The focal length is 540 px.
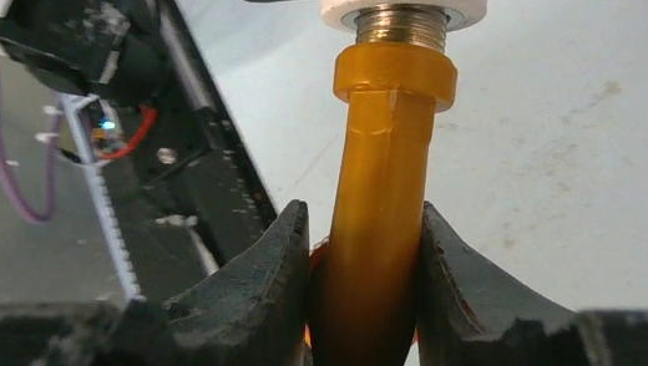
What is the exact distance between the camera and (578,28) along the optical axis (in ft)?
1.294

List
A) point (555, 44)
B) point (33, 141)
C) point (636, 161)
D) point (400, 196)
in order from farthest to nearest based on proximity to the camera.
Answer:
1. point (33, 141)
2. point (555, 44)
3. point (636, 161)
4. point (400, 196)

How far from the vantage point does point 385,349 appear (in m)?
0.106

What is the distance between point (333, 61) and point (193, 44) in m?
0.144

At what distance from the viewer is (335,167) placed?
0.433 m

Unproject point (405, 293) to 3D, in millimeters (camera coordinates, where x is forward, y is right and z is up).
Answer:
(109, 17, -22)

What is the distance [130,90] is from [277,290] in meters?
0.413

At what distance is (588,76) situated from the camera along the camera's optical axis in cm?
38.3

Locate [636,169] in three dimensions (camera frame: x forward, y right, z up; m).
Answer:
(0.359, 0.219, 0.009)

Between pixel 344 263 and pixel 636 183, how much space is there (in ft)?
1.077

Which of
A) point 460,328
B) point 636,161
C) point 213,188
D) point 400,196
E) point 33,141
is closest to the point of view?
point 460,328

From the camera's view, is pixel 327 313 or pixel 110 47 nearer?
pixel 327 313

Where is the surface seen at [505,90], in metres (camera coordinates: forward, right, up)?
(0.402, 0.140, 0.072)

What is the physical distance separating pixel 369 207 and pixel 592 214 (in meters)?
0.311

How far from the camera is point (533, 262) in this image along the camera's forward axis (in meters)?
0.368

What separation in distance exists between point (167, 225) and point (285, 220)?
0.356 metres

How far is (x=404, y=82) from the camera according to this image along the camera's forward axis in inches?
4.19

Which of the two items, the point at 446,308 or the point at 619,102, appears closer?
the point at 446,308

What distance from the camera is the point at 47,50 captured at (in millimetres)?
379

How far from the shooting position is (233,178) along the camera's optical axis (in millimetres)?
458

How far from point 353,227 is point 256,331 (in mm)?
38

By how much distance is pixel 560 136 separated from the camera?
38.1 centimetres
